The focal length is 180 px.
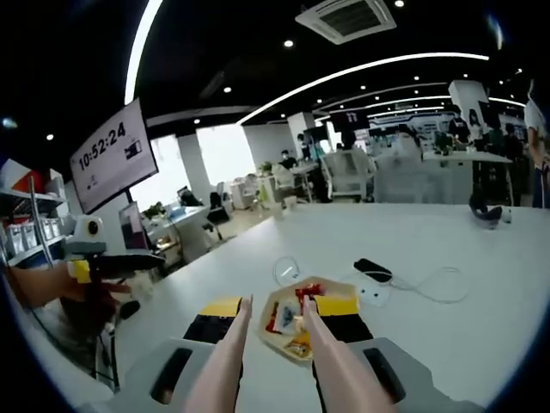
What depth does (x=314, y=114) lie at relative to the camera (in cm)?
588.1

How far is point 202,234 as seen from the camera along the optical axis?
2.481m

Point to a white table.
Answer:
(481, 284)

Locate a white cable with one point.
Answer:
(434, 285)

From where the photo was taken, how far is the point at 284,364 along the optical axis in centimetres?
23.8

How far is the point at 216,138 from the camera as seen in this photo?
16.256 ft

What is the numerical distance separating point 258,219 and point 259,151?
2.972m

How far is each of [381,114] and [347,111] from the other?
419.3 cm

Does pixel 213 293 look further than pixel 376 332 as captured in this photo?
Yes

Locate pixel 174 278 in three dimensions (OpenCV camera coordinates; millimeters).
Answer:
(-425, 266, 629)

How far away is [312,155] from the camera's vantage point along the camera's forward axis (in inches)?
154.88

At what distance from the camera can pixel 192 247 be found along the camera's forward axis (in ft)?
8.094

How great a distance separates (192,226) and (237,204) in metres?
2.559

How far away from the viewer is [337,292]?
0.365 meters

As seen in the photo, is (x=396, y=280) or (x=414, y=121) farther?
(x=414, y=121)

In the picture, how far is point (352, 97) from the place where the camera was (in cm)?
436.5

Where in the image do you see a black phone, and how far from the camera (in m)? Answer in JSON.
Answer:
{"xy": [373, 270], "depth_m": 0.391}

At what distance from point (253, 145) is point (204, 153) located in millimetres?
1643

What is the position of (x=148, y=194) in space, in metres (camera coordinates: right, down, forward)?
(-3.242, -0.492, 3.690)

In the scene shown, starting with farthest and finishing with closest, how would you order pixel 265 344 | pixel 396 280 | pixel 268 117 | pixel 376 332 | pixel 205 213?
pixel 268 117 > pixel 205 213 > pixel 396 280 > pixel 265 344 > pixel 376 332
